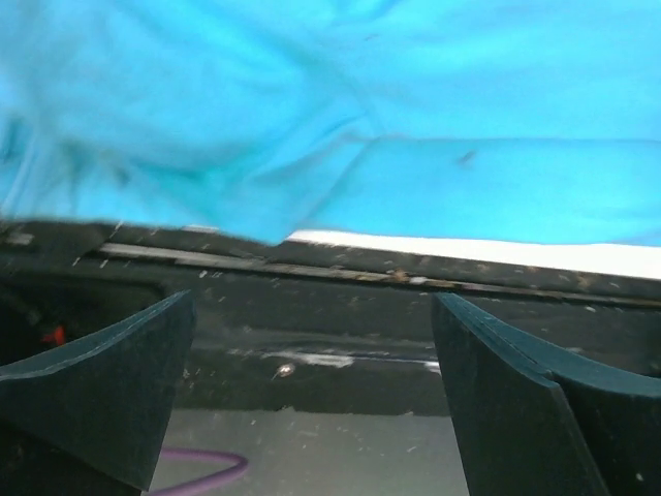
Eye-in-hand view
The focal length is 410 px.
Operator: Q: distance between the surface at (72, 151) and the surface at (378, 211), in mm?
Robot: 167 mm
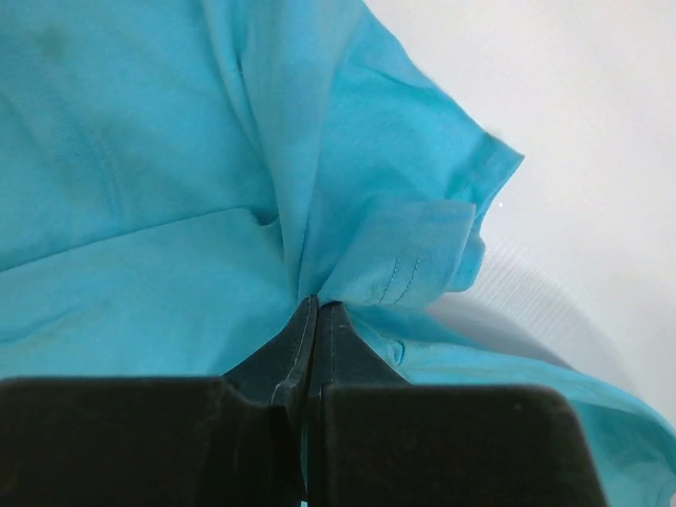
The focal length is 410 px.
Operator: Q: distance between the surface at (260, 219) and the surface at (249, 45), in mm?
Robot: 72 mm
